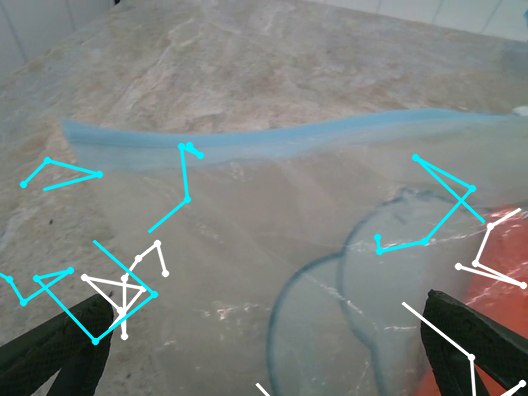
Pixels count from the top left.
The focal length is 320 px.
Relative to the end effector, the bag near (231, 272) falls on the left.
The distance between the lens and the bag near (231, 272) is 14.7 cm.
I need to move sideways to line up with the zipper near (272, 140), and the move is 0.4 cm right.
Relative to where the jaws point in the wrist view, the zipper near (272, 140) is 0.9 cm up.
